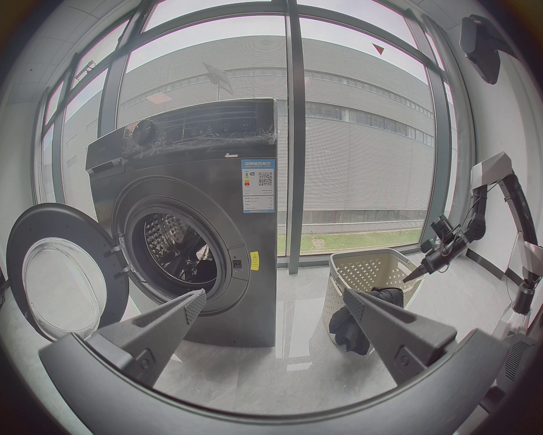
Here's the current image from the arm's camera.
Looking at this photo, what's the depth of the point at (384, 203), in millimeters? About 1021 mm.
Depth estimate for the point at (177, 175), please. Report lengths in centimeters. About 28.0 cm.
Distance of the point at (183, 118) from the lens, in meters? About 0.243 m.
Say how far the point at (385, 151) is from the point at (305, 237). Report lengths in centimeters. About 91.5 cm.
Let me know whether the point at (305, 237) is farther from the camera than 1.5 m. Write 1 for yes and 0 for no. 0
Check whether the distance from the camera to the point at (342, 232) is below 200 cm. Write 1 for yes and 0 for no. 1
